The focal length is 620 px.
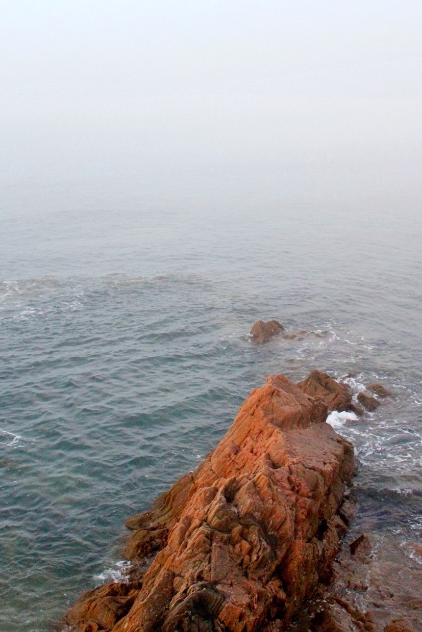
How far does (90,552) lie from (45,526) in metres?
3.59

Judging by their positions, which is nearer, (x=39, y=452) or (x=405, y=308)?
(x=39, y=452)

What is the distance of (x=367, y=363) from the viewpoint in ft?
183

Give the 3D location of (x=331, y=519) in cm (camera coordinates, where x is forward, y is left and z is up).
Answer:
(3290, -622, -1036)

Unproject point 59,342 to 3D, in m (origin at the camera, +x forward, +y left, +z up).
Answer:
(60.23, 14.29, -2.44)

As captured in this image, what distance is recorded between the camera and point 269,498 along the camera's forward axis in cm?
2819

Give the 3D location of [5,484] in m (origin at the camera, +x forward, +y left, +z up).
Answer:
(39.32, 12.36, -10.09)

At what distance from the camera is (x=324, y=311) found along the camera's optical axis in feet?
228

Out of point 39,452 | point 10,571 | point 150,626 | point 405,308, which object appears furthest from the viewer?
point 405,308

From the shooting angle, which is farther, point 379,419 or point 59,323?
point 59,323

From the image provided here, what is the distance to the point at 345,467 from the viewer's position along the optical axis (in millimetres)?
37485

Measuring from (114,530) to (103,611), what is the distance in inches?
298

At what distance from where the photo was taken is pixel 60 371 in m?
54.2

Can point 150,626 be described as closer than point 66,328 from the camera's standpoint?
Yes

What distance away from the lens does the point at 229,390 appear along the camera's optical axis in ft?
168

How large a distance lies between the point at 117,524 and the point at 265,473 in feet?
35.5

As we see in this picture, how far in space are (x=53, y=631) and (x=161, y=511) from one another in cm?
895

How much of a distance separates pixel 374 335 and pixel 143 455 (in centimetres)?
2974

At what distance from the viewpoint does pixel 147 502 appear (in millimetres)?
37683

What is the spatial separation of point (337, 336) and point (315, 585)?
35908 mm

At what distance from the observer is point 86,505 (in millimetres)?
37348

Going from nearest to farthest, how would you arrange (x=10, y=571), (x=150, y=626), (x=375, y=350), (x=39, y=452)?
(x=150, y=626) < (x=10, y=571) < (x=39, y=452) < (x=375, y=350)

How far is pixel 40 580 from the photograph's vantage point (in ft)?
103
